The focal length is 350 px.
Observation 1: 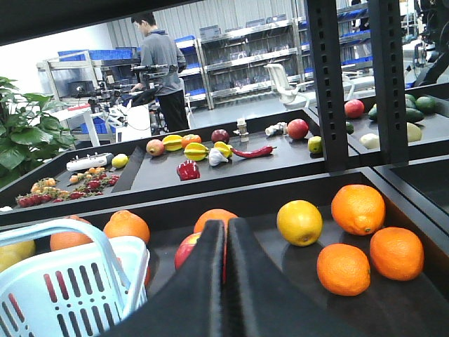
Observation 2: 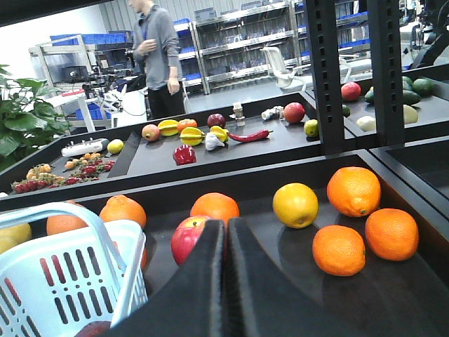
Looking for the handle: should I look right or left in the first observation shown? left
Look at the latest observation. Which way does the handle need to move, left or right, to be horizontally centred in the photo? right
